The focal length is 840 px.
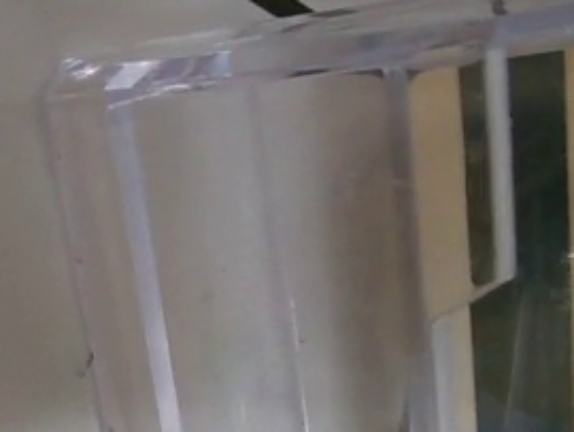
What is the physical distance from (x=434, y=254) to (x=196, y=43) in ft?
0.14

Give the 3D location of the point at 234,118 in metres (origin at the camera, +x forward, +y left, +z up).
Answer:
(0.116, 0.007, 0.013)

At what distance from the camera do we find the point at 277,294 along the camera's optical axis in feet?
0.41

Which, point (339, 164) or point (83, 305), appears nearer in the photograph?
point (83, 305)

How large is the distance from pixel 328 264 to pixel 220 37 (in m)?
0.04

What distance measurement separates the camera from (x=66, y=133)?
0.10 m

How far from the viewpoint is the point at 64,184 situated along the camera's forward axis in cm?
9.8

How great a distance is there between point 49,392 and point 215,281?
28 millimetres

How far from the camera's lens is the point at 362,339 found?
5.41 inches

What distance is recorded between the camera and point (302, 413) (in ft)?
0.43

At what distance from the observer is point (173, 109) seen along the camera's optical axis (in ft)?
0.36

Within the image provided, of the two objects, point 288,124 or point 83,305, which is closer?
point 83,305

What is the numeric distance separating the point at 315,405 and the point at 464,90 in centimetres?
5.2

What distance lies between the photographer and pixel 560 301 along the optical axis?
11.6 centimetres

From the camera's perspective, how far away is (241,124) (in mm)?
117

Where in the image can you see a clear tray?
(192, 409)

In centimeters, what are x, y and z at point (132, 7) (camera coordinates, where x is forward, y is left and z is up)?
(10.4, 1.9, 2.6)
